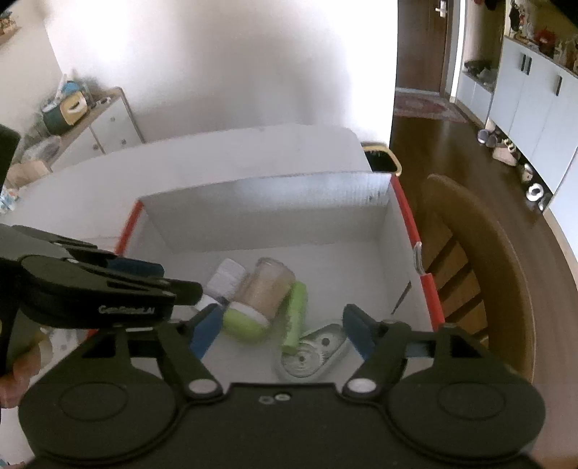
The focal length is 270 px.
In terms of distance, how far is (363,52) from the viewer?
2.793 feet

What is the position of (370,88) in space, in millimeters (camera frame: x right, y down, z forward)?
(380, -691, 985)

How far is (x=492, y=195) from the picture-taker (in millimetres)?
1310

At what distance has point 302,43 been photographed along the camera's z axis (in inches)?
33.18

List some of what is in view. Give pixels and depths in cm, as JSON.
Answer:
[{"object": "white table", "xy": [217, 170], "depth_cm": 45.3}, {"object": "small dresser", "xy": [108, 123], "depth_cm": 91.6}, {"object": "wooden chair", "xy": [481, 253], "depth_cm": 29.4}]

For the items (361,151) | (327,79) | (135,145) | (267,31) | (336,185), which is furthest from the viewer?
(135,145)

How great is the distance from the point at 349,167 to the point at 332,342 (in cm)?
28.9

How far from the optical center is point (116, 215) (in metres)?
0.424

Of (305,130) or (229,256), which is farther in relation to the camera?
(305,130)

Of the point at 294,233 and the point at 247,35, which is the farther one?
the point at 247,35

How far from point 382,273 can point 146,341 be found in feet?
0.864

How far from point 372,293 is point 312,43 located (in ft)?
3.373

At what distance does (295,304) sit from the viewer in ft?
0.831

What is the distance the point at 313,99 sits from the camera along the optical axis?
1.054 m

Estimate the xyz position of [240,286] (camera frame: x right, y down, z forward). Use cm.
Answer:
(-4.4, 4.0, 26.8)

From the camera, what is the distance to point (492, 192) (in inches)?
52.14

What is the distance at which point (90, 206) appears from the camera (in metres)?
0.460

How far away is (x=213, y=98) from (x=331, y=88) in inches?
20.65
